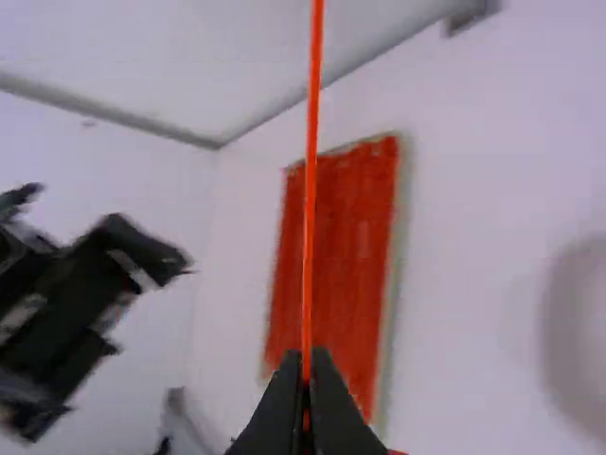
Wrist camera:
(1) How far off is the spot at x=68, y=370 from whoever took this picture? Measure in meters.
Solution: roughly 0.236 m
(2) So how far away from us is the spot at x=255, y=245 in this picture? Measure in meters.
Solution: roughly 0.745 m
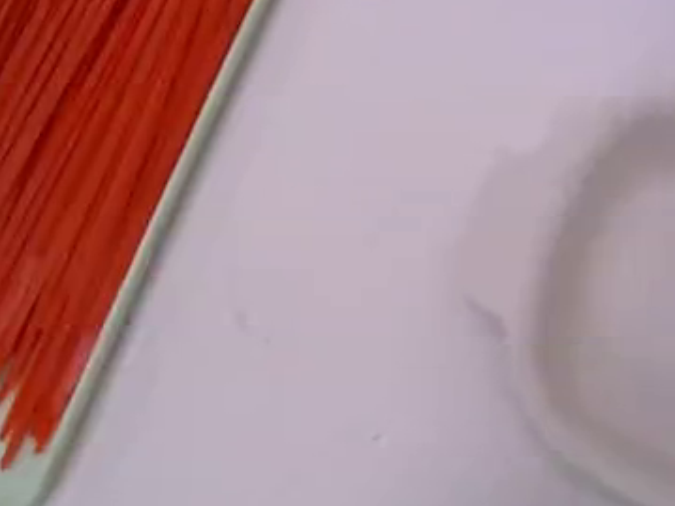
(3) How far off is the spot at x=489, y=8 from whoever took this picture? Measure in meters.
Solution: roughly 0.331 m
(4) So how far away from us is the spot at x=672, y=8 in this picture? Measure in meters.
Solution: roughly 0.309 m
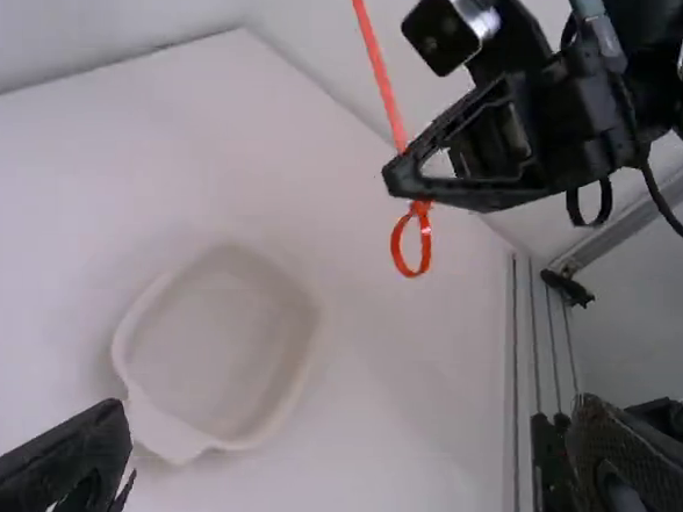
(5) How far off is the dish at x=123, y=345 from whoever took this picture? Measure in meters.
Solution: roughly 0.323 m
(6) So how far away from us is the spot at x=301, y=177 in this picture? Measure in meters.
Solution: roughly 0.657 m
